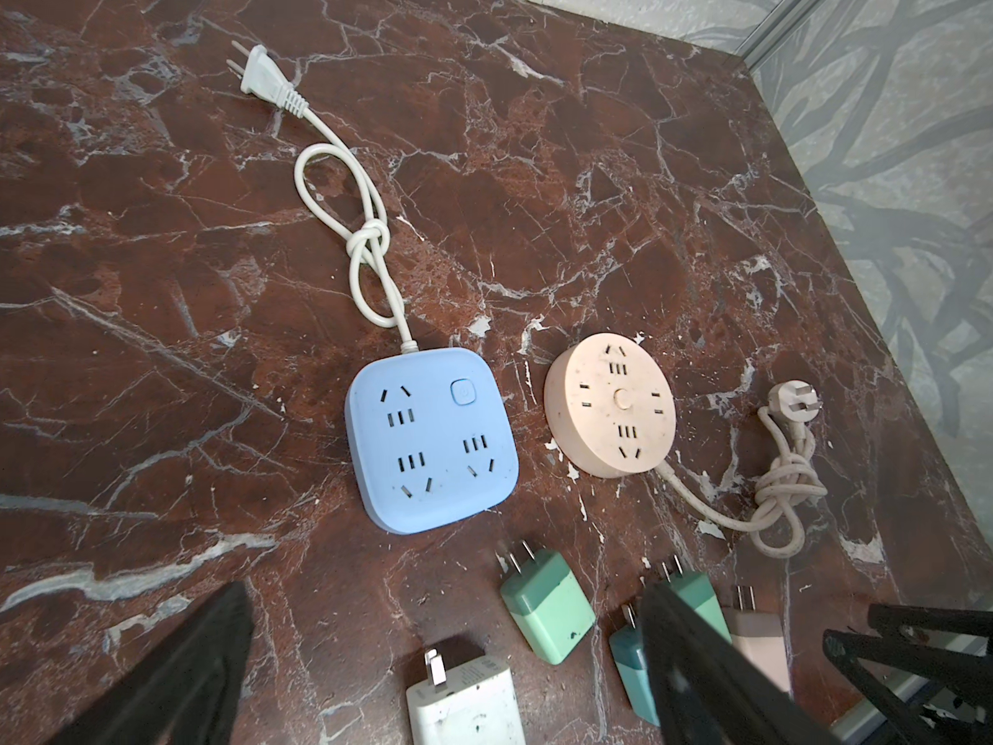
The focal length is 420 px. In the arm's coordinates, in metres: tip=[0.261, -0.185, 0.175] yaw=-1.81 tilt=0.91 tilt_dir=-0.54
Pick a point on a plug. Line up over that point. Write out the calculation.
Plug: at (545, 601)
Going straight down, the gripper lands at: (342, 577)
Offset right in the picture ≈ 0.116 m
Offset up in the picture ≈ -0.014 m
Picture right, in the arm's axes = (cos(yaw), sin(yaw)) = (cos(-1.81), sin(-1.81)) = (-0.237, -0.972)
Picture up, in the arm's axes = (-sin(yaw), cos(yaw)) = (0.972, -0.237)
Move = offset right × picture right + offset up × picture up = 0.116 × (-0.237, -0.972) + (-0.014) × (0.972, -0.237) = (-0.041, -0.109) m
New position = tip + move = (0.261, -0.185) + (-0.041, -0.109) = (0.220, -0.294) m
Distance to move = √((-0.041)² + (-0.109)²) = 0.116 m
Lined up already (within 0.02 m)? 0.116 ≥ 0.02, so no
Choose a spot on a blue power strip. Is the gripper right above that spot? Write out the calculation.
Blue power strip: at (425, 412)
Going straight down, the gripper lands at: (342, 577)
Offset right in the picture ≈ 0.038 m
Offset up in the picture ≈ 0.085 m
Picture right, in the arm's axes = (cos(yaw), sin(yaw)) = (cos(-1.81), sin(-1.81)) = (-0.237, -0.972)
Picture up, in the arm's axes = (-sin(yaw), cos(yaw)) = (0.972, -0.237)
Move = offset right × picture right + offset up × picture up = 0.038 × (-0.237, -0.972) + 0.085 × (0.972, -0.237) = (0.074, -0.057) m
New position = tip + move = (0.261, -0.185) + (0.074, -0.057) = (0.335, -0.242) m
Distance to move = √(0.074² + (-0.057)²) = 0.093 m
Lined up (within 0.02 m)? 0.093 ≥ 0.02, so no
